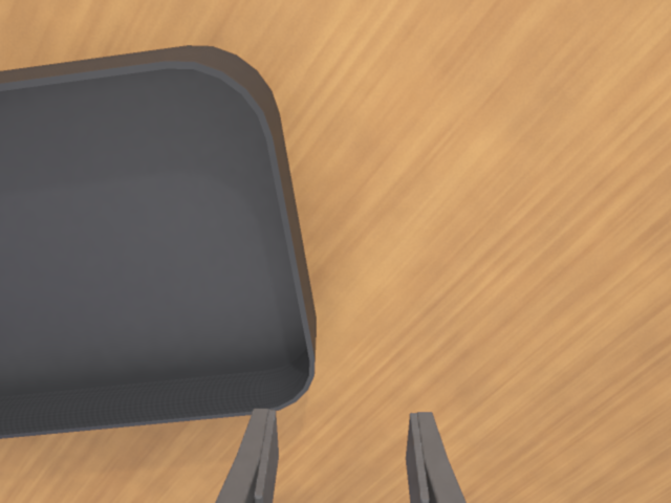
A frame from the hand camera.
- What's the distance from my viewpoint to the tray located at column 147, row 245? Give it in cm. Format: JSON
- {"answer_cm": 25.4}
- the depth at the spot at column 257, row 319? Give it in cm. Format: JSON
- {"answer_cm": 27.5}
- I need to know which of the spot at column 13, row 308 and the spot at column 111, row 20 is farther from the camera. Format: JSON
- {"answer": "spot at column 13, row 308"}
